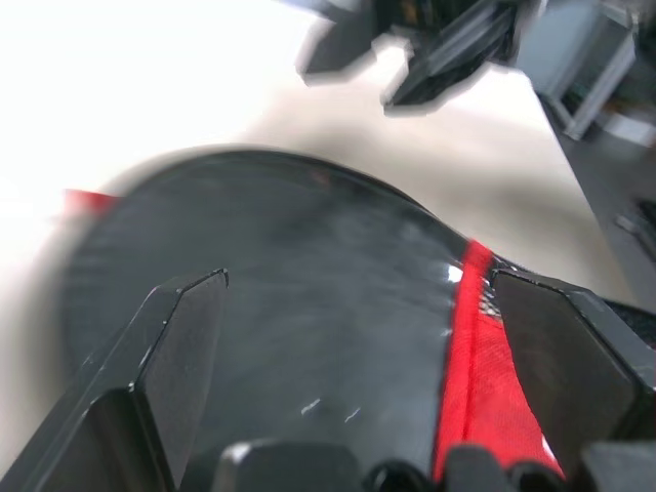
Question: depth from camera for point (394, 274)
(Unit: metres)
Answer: The camera is 0.217 m from point (394, 274).

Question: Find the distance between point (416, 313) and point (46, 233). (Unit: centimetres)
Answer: I'd say 17.5 cm.

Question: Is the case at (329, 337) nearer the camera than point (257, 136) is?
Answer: yes

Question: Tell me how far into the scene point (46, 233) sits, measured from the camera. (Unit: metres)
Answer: 0.180 m from the camera.

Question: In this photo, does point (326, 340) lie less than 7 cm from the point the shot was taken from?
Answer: no

